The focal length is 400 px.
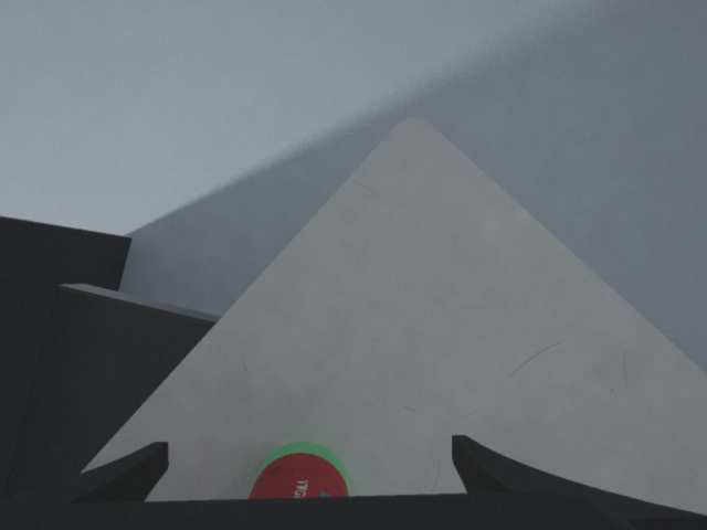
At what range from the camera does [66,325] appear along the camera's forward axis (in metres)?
0.236

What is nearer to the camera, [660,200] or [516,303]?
[516,303]

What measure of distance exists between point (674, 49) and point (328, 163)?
2.730 ft

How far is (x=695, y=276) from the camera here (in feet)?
2.991

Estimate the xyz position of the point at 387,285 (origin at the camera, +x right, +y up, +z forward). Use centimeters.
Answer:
(2.0, -1.2, 23.9)

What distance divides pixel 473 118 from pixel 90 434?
2.950 ft

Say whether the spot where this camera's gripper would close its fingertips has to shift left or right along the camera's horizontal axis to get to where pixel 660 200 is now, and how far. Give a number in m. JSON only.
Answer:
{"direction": "right", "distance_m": 0.707}

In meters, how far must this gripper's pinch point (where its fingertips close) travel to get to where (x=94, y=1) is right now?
1.140

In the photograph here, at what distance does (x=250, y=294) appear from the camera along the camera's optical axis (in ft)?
0.775

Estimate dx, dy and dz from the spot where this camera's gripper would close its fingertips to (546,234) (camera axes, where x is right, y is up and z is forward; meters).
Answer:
(0.128, 0.073, 0.123)

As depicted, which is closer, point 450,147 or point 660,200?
point 450,147

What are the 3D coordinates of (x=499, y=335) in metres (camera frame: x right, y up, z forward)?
(0.087, -0.042, 0.240)

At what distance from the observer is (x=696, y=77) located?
0.920 metres

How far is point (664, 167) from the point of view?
91.4 centimetres

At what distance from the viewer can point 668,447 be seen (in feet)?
0.793

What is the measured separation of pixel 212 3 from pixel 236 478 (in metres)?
0.993

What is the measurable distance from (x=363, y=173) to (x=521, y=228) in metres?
0.100

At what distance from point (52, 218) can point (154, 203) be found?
22.0cm

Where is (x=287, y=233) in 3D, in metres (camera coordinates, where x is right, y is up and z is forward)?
(-0.145, 0.069, 0.888)

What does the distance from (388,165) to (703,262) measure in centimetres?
102.5

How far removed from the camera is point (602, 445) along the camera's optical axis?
0.789 ft

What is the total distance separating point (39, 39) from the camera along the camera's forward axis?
88.1 cm

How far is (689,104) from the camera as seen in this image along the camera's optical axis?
918 mm
